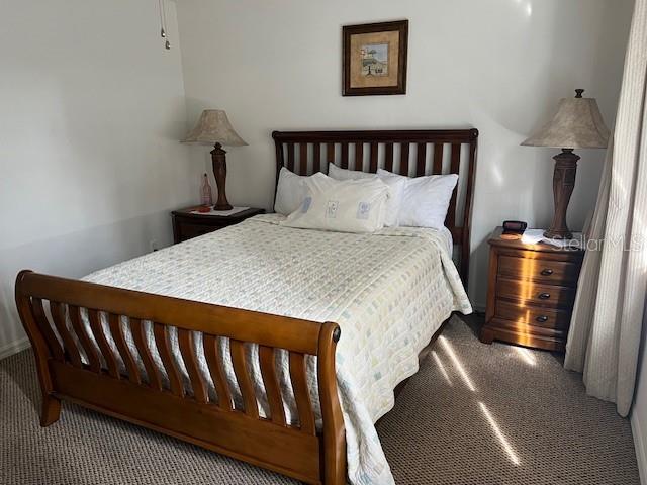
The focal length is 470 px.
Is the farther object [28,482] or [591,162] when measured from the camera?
[591,162]

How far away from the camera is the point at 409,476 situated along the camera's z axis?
177 centimetres

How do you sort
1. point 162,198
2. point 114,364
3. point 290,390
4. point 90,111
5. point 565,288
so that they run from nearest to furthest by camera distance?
point 290,390
point 114,364
point 565,288
point 90,111
point 162,198

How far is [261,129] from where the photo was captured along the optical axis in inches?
144

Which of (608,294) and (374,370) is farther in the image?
(608,294)

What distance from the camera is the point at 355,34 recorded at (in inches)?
124

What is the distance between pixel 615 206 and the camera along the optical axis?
6.49 feet

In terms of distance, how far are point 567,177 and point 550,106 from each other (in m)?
0.50

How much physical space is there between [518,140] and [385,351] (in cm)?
176

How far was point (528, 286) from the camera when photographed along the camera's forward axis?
8.54 feet

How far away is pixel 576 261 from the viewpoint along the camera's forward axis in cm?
246

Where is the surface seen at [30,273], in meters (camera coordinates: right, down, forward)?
(-1.18, 0.12, 1.90)

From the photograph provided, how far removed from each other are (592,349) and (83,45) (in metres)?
3.38

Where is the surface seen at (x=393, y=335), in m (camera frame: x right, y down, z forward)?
(0.29, 0.38, 1.92)

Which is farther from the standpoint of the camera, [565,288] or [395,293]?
[565,288]

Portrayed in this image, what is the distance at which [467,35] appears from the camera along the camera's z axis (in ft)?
9.40

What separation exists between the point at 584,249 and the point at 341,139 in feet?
5.46

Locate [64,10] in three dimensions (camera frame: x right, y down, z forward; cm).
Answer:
(-158, -141, 285)

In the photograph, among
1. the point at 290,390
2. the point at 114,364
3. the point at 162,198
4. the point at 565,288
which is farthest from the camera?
the point at 162,198

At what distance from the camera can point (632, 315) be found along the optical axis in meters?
1.95

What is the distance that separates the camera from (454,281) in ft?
8.71

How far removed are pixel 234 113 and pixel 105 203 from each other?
46.8 inches

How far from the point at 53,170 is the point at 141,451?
6.12ft
